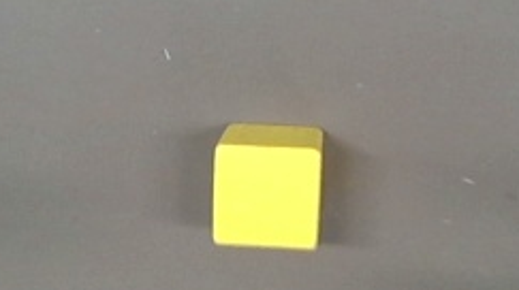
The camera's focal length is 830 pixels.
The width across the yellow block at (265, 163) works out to 2 inches.
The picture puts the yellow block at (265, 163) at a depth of 16 inches.
